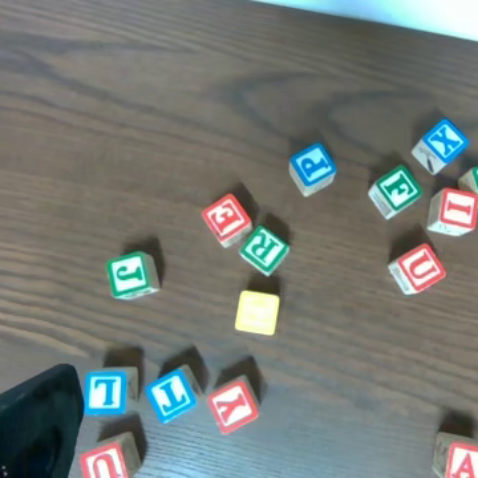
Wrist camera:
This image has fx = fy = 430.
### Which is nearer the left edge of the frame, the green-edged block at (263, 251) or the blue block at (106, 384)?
The blue block

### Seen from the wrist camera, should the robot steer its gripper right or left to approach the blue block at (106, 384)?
Left

